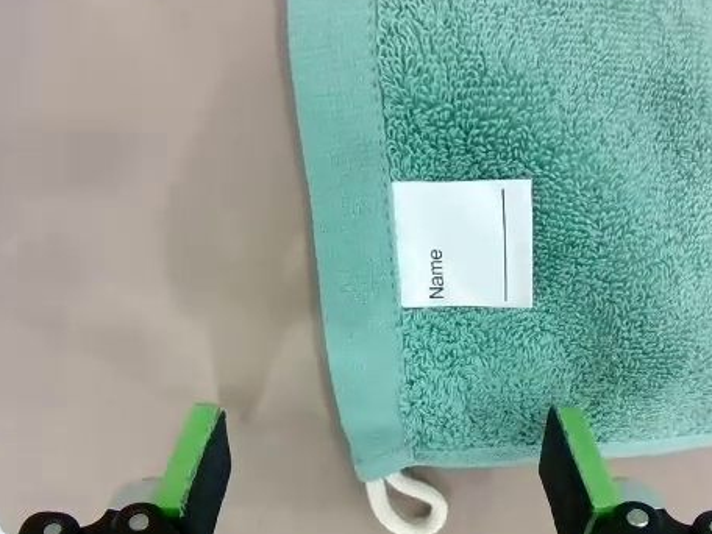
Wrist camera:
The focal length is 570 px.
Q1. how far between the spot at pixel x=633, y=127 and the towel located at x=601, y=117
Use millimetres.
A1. 8 millimetres

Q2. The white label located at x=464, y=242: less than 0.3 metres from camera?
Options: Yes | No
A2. Yes

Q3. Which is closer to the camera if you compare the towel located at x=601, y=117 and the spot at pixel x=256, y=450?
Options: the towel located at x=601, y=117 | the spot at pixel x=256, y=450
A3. the towel located at x=601, y=117

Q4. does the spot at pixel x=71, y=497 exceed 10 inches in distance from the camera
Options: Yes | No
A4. No

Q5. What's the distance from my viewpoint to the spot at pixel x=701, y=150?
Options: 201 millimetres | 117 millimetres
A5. 117 millimetres

